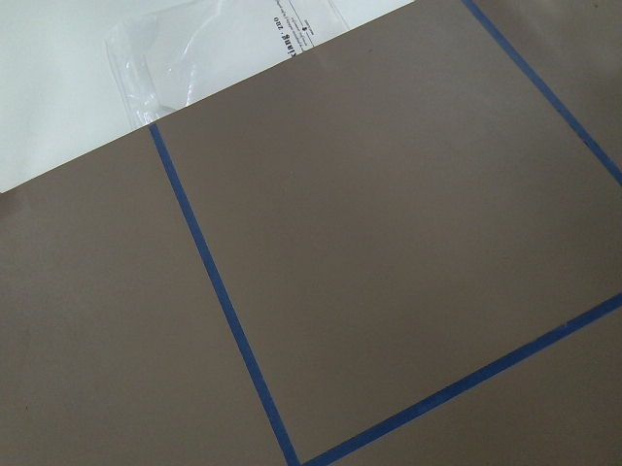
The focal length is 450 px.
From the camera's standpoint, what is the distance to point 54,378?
1.412 ft

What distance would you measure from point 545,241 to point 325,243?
0.691ft

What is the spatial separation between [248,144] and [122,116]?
26.4cm

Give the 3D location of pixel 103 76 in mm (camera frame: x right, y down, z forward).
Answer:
(-316, -243, 686)

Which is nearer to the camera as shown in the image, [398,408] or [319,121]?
[398,408]

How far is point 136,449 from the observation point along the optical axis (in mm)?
401

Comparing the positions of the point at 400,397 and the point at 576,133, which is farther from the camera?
the point at 576,133

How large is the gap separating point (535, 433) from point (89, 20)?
829 mm

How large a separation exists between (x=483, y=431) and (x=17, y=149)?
694mm

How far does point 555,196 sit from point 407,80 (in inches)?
7.93

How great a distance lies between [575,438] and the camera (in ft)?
1.212

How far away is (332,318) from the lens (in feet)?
1.394

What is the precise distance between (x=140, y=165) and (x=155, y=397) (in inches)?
9.82

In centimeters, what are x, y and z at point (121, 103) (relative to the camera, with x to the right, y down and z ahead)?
(-27.8, -19.4, 66.3)

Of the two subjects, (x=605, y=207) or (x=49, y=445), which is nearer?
(x=49, y=445)

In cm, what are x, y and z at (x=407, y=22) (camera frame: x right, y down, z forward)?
(11.5, -25.5, 54.0)

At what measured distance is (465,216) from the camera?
1.467 feet

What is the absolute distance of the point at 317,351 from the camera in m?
0.415

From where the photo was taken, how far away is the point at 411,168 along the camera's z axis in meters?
0.472

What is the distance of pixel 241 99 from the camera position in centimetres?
52.4

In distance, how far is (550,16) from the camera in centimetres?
52.2

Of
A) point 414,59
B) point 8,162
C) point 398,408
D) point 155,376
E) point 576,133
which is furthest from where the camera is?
point 8,162

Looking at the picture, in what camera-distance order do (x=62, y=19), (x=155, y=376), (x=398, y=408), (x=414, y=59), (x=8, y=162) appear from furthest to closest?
(x=62, y=19) > (x=8, y=162) > (x=414, y=59) > (x=155, y=376) > (x=398, y=408)
